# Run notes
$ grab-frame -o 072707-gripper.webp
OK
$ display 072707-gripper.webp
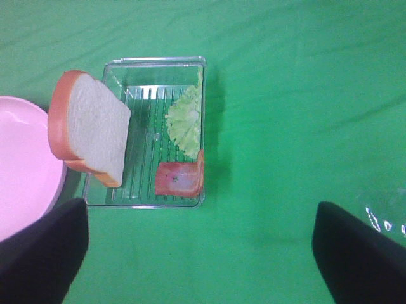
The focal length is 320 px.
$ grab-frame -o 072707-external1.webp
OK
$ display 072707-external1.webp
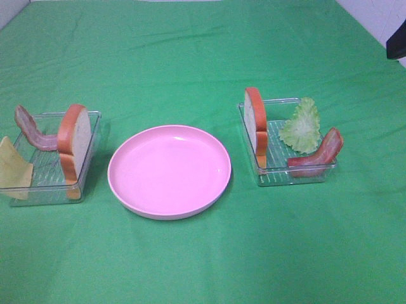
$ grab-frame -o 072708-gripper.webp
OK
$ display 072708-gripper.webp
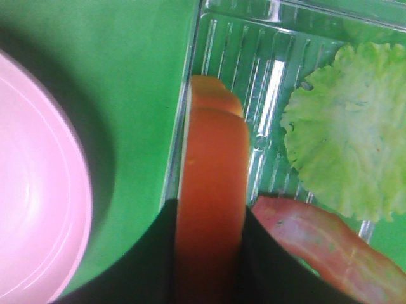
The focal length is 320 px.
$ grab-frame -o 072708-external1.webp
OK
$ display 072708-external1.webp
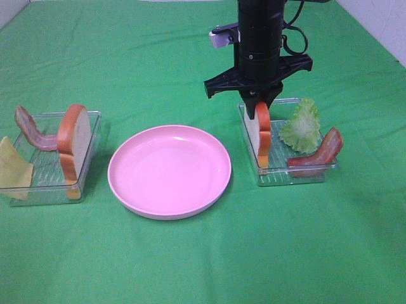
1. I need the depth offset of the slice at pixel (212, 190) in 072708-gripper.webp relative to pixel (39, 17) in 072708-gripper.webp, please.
My estimate is -10.4 centimeters.
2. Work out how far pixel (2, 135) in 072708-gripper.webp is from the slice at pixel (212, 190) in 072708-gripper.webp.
Around 16.3 centimeters, point to point.
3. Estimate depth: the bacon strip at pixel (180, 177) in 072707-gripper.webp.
It's roughly 39.2 centimeters from the lens.
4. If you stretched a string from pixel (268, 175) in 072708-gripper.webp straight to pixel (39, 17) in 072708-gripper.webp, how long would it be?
Straight line: 18.2 centimeters.
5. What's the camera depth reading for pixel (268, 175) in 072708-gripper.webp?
Depth: 23.6 centimeters.
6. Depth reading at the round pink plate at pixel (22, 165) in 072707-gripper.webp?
Roughly 41.4 centimeters.
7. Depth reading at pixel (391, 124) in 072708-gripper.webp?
Its depth is about 19.2 centimeters.
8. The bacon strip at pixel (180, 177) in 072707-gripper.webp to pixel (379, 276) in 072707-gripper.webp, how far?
Approximately 31.7 centimeters.
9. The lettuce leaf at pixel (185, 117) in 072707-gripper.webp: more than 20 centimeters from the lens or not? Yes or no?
Yes.
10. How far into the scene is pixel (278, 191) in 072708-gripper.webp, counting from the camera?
Depth: 24.0 centimeters.
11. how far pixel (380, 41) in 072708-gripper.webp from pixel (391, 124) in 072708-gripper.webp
Approximately 6.7 centimeters.
